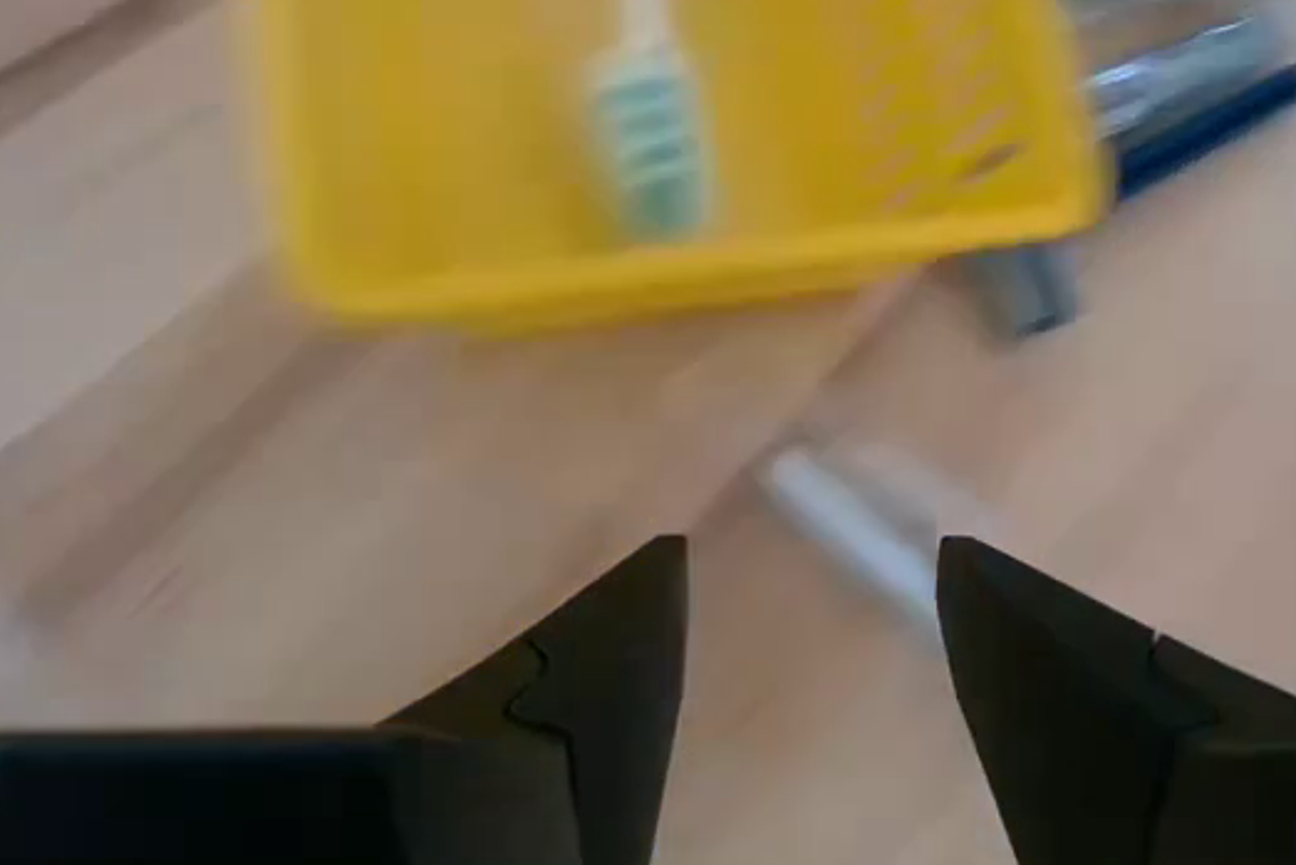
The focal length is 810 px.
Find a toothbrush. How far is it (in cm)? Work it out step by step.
Position in the image: (648, 120)
Endpoints: (597, 121), (695, 105)
Apparent span = sqrt((695 - 597)^2 + (121 - 105)^2) = 99 px
True span: about 1.7 cm
Distance = focal length * true span / apparent span = 810 * 1.7 / 99 = 13.9 cm
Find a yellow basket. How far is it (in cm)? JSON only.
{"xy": [895, 117], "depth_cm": 15.3}
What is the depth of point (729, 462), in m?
0.153
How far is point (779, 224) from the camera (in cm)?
15.9
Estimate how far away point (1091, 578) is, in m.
0.166
